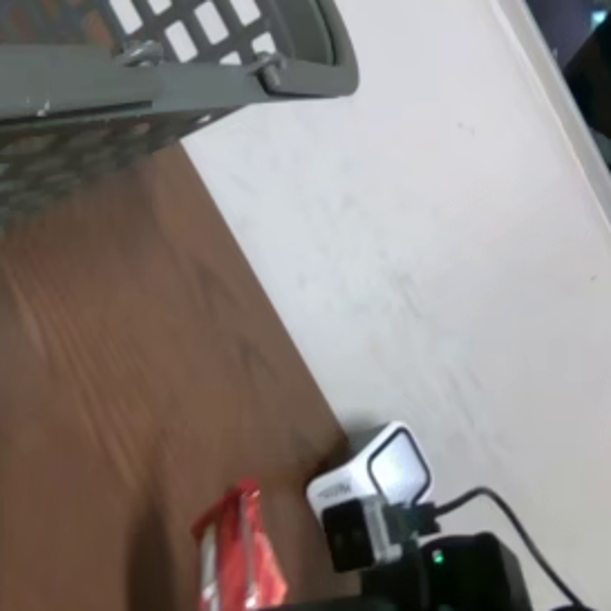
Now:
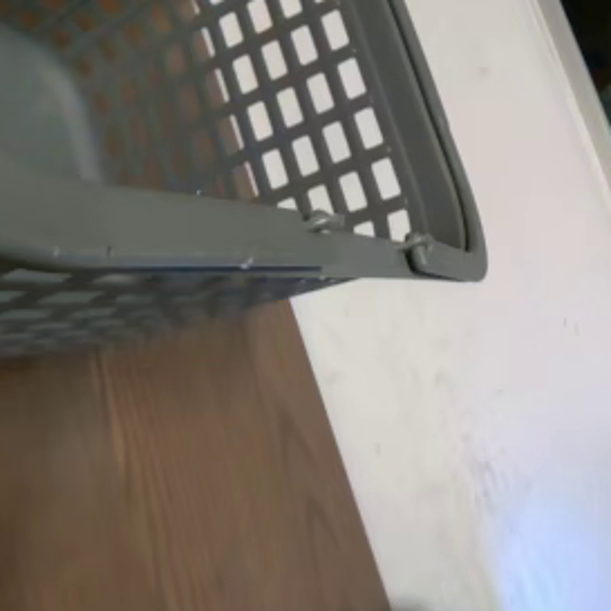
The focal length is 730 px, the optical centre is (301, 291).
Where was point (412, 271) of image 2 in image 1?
[269, 94]
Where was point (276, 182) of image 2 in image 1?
[130, 26]
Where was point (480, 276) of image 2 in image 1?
[351, 89]
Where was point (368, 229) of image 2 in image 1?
[234, 59]
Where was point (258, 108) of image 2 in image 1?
out of view
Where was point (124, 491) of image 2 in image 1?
[48, 371]
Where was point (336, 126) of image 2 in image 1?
out of view
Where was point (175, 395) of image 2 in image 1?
[82, 268]
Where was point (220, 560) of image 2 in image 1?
[162, 416]
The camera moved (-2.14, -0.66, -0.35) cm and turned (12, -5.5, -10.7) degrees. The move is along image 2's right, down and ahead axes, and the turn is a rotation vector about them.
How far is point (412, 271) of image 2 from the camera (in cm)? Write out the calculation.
Same point in image 1: (269, 94)
Lens distortion: small
Corrected for the turn = (269, 94) rotated by (-12, 5.5, 10.7) degrees = (361, 254)
Parallax in x = 361 - 412 = -51 px
Pixels from centre = 361 - 301 = 60 px
Depth = (focal length * move right - pixels from centre * move ahead) / parallax = (730 * (-2.14) - 60 * (-0.35)) / (-51) = (-1562.2 - (-21)) / (-51) = -1541.2 / (-51) = 30.2 cm
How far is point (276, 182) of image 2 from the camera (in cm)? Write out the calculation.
Same point in image 1: (130, 26)
Lens distortion: small
Corrected for the turn = (130, 26) rotated by (-12, 5.5, 10.7) degrees = (244, 172)
Parallax in x = 244 - 276 = -32 px
Pixels from centre = 244 - 301 = -57 px
Depth = (focal length * move right - pixels from centre * move ahead) / parallax = (730 * (-2.14) - (-57) * (-0.35)) / (-32) = (-1562.2 - 19.95) / (-32) = -1582.15 / (-32) = 49.4 cm
